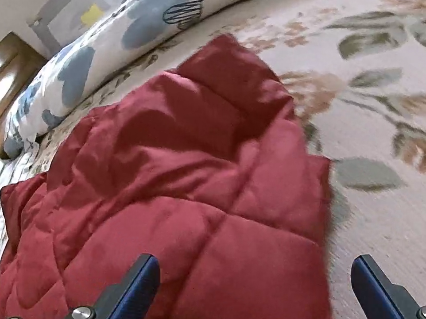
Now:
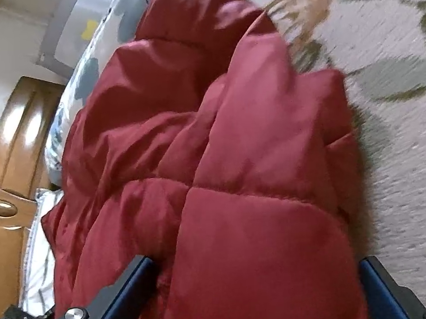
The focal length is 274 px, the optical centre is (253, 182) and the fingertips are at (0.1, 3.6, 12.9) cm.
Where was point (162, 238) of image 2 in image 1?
[192, 248]
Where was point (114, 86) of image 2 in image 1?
[156, 111]
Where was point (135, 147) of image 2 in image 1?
[175, 171]
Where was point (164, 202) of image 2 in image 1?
[201, 221]
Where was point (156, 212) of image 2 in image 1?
[189, 227]
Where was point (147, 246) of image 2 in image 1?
[170, 252]
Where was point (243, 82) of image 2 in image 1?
[281, 157]
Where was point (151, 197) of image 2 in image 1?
[185, 214]
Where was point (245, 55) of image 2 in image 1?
[281, 134]
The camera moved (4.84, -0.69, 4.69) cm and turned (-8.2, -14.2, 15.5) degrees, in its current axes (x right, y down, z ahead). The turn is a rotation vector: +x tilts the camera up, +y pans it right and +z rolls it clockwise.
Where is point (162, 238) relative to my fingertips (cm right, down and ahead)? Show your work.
In image 1: (192, 248)
Lens distortion: small
Corrected for the turn = (192, 248) rotated by (8.2, 14.2, -15.5) degrees = (275, 211)
Disparity in x = 275 − 162 = 113 px
Pixels from centre = 275 − 253 = 22 px
Depth = (focal length × move right − pixels from centre × move ahead) / disparity = (274 × 4.84 − 22 × 4.69) / 113 = (1326.16 − 103.18) / 113 = 1222.98 / 113 = 10.8 cm
Right of the camera ≈ -3.8 cm
Down from the camera ≈ 2.3 cm
From the fingertips = (right, down, depth) − fingertips = (-3.8, 2.3, 10.8) − (0.1, 3.6, 12.9) = (-3.9, -1.3, -2.1) cm
Between the fingers? maybe
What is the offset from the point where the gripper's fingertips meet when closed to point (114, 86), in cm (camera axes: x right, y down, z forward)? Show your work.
In image 1: (156, 111)
Lens distortion: too large to triangulate
Estimated depth ≈ 14.9 cm
Right of the camera ≈ -8.8 cm
Down from the camera ≈ -6.1 cm
From the fingertips = (right, down, depth) − fingertips = (-8.8, -6.1, 14.9) − (0.1, 3.6, 12.9) = (-8.9, -9.7, 2.0) cm
Between the fingers? no
